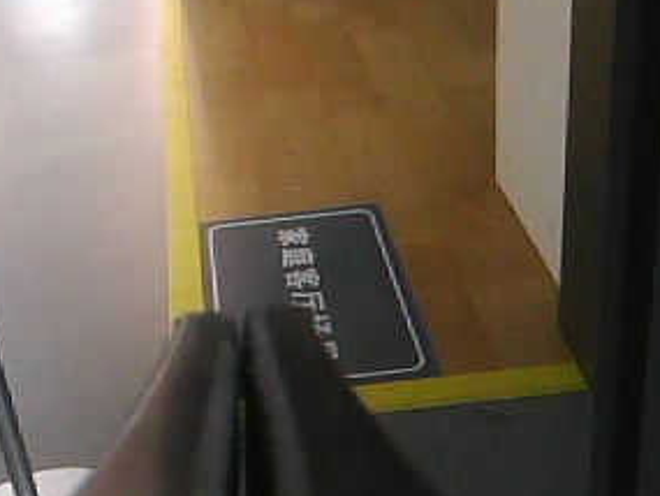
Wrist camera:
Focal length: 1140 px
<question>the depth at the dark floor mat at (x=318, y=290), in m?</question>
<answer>1.778 m.</answer>
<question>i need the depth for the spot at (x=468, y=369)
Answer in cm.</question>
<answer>160.4 cm.</answer>
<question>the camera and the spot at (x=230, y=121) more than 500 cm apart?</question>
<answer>Nope.</answer>
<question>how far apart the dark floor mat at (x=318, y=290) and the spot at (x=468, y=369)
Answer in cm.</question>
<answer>28.5 cm.</answer>
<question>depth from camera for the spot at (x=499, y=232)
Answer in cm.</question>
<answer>188.8 cm.</answer>
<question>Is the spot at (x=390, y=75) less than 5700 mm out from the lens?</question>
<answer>Yep.</answer>
